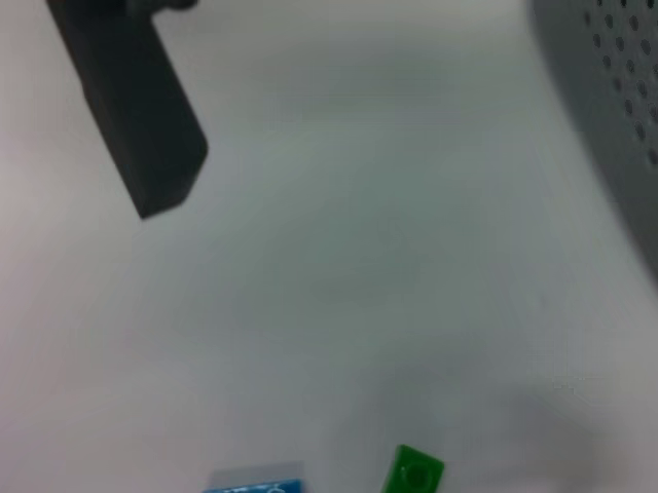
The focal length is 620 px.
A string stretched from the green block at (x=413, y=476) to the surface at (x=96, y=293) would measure 0.128 meters.
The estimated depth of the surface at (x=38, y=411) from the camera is 0.211 meters.
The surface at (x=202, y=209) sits 0.241 meters from the camera.
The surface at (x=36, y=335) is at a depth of 0.220 meters.
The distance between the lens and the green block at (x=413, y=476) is 0.202 meters.
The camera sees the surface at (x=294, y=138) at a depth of 0.254 meters.
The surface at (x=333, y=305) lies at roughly 0.229 meters from the camera.
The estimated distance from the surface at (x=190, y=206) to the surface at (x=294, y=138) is 0.051 meters.
